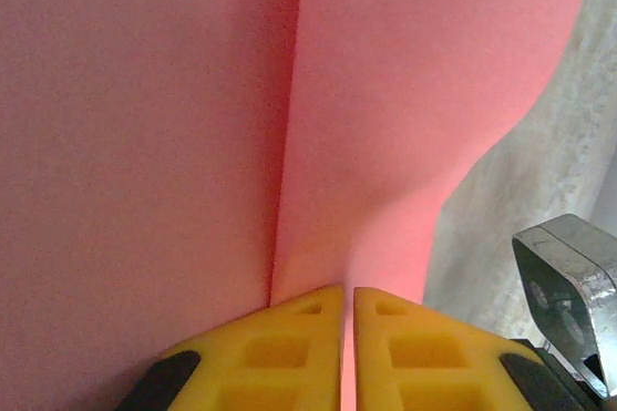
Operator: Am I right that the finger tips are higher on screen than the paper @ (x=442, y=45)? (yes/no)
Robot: No.
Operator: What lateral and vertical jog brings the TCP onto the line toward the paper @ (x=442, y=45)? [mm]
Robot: That's 22 millimeters to the right and 48 millimeters up.
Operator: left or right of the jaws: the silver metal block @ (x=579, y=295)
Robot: I'd say right.
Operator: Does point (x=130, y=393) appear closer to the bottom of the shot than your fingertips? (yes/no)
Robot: Yes.
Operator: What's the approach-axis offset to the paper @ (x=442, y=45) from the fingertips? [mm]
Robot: Roughly 35 millimeters ahead of the tips.
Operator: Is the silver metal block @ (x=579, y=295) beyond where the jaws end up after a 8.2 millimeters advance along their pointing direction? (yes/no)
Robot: Yes.
